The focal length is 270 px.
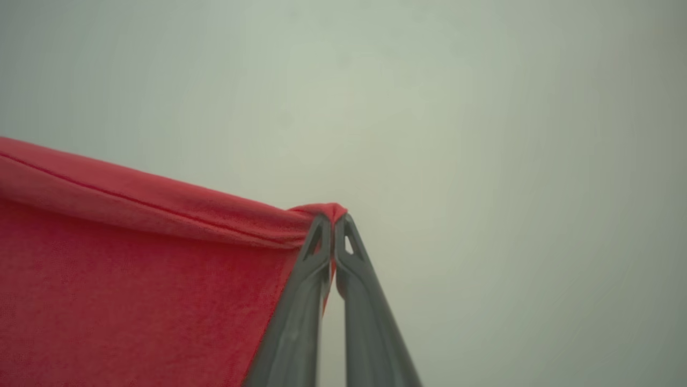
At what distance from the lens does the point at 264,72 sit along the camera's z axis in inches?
21.40

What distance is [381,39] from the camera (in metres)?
0.495

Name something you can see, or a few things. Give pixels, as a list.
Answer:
- garment (162, 204)

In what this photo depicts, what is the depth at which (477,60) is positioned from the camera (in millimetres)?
464

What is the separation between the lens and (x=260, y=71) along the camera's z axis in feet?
1.785
